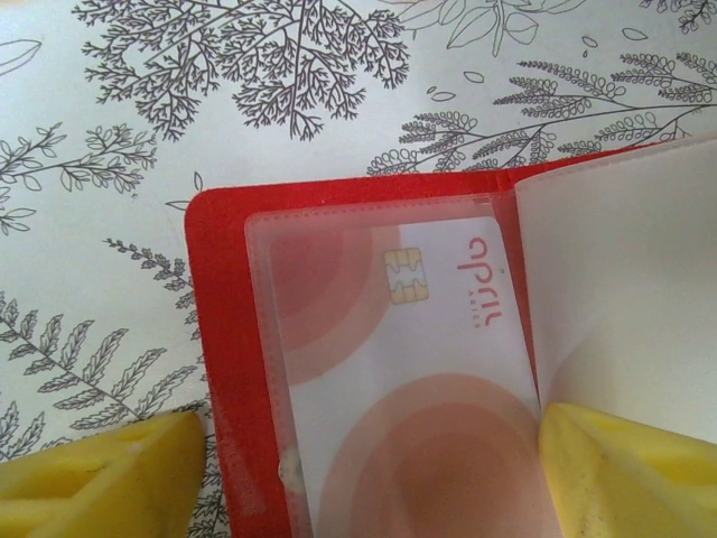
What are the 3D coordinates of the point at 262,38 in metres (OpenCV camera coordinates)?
(-0.026, -0.060, 0.113)

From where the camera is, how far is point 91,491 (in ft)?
0.203

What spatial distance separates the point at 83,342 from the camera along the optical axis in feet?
0.319

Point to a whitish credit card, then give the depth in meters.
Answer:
[426, 371], 0.086 meters

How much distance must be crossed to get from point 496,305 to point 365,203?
35mm

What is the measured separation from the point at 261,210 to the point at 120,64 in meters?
0.064

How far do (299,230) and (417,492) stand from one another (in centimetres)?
5.5

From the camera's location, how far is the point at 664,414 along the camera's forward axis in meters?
0.081

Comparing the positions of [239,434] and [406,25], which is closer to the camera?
[239,434]

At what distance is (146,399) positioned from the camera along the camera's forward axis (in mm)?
96

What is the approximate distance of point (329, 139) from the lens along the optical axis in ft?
0.357

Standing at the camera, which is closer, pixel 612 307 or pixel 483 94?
pixel 612 307

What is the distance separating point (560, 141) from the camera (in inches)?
4.41

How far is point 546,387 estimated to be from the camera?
91mm

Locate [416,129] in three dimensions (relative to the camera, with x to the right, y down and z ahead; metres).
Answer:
(0.014, -0.036, 0.111)

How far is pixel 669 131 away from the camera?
11.4cm

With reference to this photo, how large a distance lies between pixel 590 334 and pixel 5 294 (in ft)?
0.423
